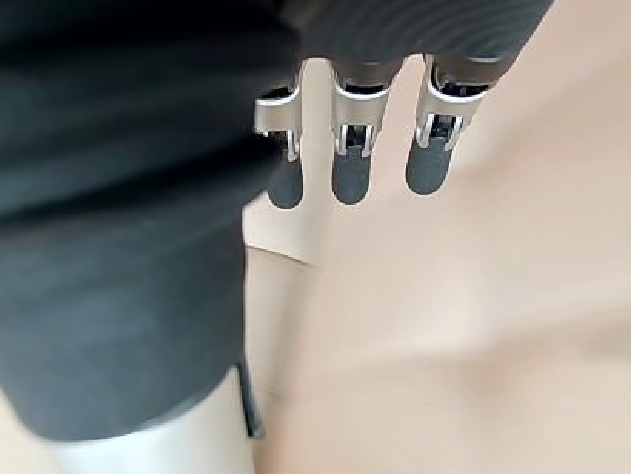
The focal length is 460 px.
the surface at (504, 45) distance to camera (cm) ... 8.4
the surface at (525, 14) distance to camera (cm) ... 7.5
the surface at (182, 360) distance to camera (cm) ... 6.5
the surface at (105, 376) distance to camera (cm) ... 6.3
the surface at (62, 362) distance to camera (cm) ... 6.1
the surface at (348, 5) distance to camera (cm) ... 6.6
